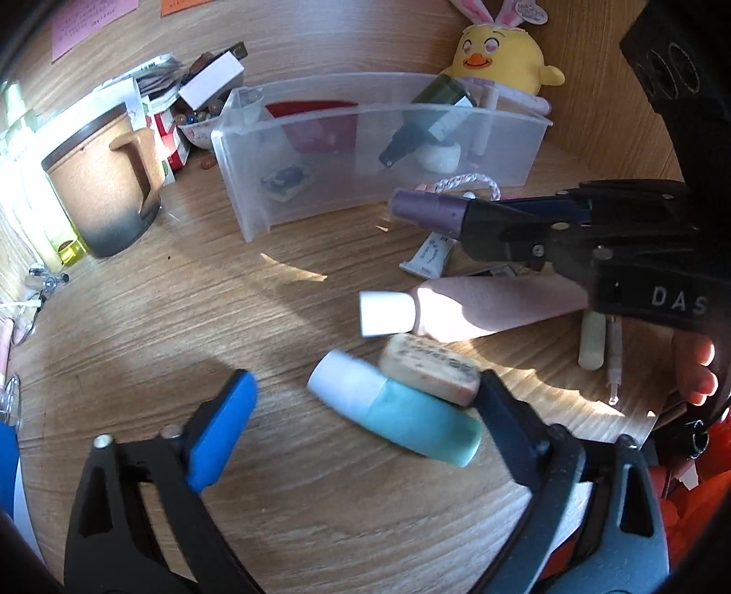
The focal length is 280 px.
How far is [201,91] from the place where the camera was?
0.202 m

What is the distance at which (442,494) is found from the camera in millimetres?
88

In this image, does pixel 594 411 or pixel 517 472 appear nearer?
pixel 517 472

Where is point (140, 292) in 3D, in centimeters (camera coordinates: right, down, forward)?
(-15.4, -0.2, 14.6)

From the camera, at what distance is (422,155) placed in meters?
0.170

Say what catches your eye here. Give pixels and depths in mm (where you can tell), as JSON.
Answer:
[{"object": "bin", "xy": [320, 137], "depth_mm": 137}, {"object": "white cap", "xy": [348, 385], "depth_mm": 103}, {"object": "brown mug", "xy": [100, 192]}, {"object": "eraser", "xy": [429, 368], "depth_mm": 99}, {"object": "pink tube", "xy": [479, 306], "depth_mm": 119}]

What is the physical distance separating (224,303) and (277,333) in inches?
1.57

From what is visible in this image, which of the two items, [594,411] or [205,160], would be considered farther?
[205,160]

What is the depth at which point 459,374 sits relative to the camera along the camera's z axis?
0.318 ft

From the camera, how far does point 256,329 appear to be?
133mm

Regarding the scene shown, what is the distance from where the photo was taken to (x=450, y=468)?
0.094 metres

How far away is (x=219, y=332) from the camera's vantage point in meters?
0.132

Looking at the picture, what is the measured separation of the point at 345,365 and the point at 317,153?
11.7 centimetres

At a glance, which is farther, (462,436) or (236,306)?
(236,306)

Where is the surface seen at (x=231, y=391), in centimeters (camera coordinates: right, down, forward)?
(-4.8, 3.4, 8.8)

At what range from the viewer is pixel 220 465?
0.067 metres

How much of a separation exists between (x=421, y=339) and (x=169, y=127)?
0.315 meters

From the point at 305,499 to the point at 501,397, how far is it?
0.083 m
